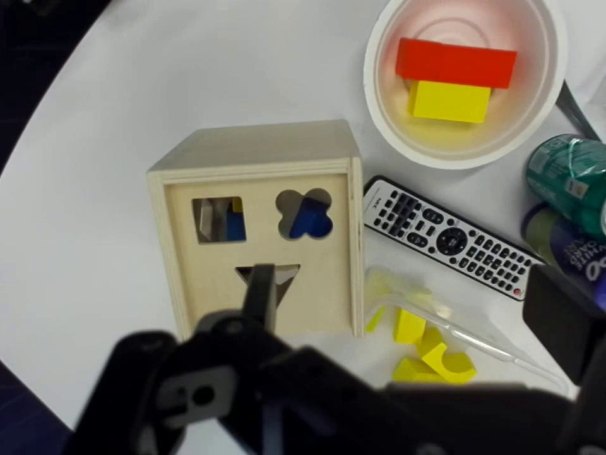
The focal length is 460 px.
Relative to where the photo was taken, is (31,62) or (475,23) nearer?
(475,23)

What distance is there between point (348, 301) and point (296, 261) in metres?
0.05

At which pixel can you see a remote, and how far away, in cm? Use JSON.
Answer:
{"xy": [451, 240], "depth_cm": 46.2}

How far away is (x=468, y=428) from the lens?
84mm

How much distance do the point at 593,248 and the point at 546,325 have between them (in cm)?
27.4

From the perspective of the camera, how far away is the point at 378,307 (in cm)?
46.7

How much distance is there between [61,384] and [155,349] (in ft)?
1.74

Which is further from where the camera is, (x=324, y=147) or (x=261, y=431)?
(x=324, y=147)

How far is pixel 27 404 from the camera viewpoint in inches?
60.08

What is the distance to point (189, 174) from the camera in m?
0.31

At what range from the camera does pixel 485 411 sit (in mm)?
88

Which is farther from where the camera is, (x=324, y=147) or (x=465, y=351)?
(x=465, y=351)

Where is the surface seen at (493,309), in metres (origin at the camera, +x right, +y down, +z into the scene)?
(0.211, 0.091, 0.507)

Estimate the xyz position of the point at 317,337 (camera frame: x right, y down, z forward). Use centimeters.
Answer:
(1.6, 12.5, 52.3)

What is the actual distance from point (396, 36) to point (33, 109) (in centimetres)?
111.5

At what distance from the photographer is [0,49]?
113.7 centimetres

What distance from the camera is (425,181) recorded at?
17.92 inches

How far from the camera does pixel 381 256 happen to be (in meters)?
0.48

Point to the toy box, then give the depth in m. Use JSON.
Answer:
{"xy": [202, 279], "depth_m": 0.356}
